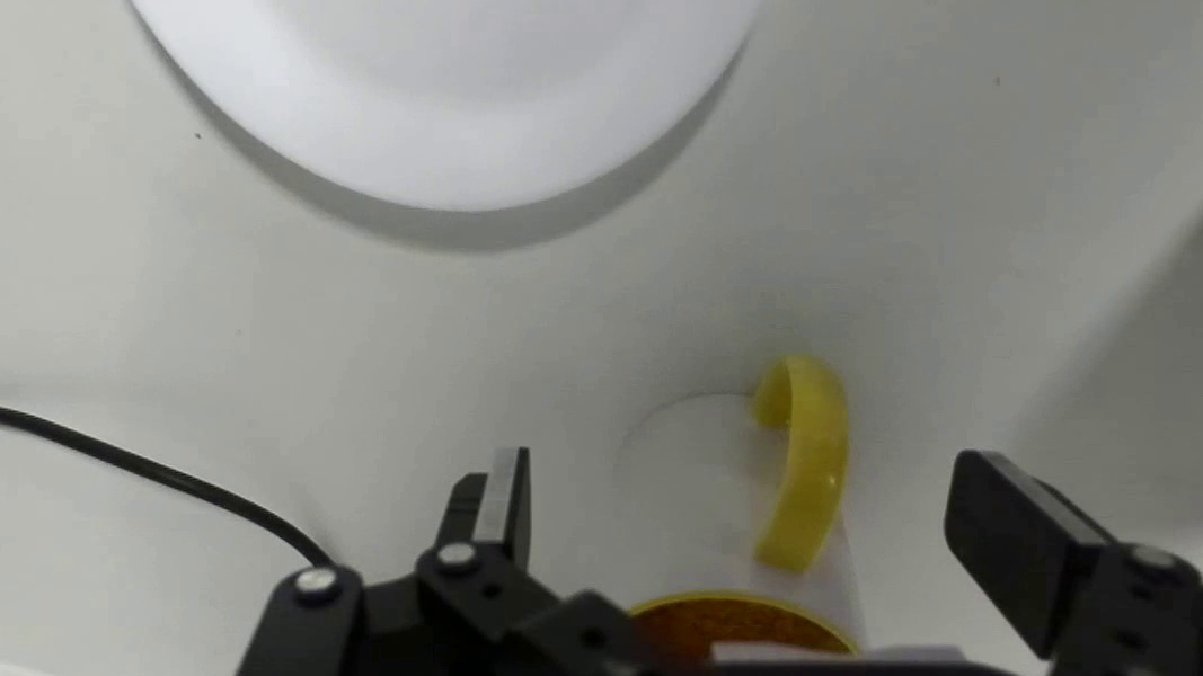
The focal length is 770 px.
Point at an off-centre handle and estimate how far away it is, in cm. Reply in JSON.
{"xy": [817, 474], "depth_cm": 19.0}
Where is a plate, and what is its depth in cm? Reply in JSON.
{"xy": [454, 147], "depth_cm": 23.1}
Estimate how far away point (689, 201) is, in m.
0.237
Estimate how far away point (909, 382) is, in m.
0.258
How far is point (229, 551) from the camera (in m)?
0.353
